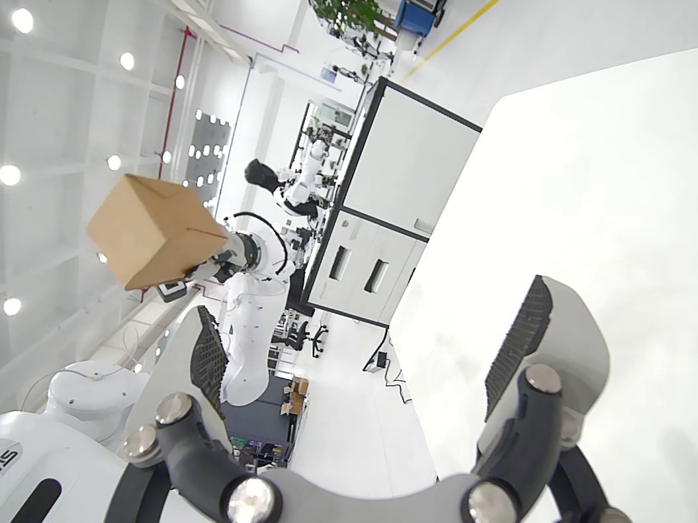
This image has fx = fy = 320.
Can you tell how far the carton is from the camera?
1) 7.4 centimeters
2) 28.4 centimeters
3) 14.5 centimeters

2

Jaw opening for the carton?
1) 10.7 centimeters
2) 5.9 centimeters

1

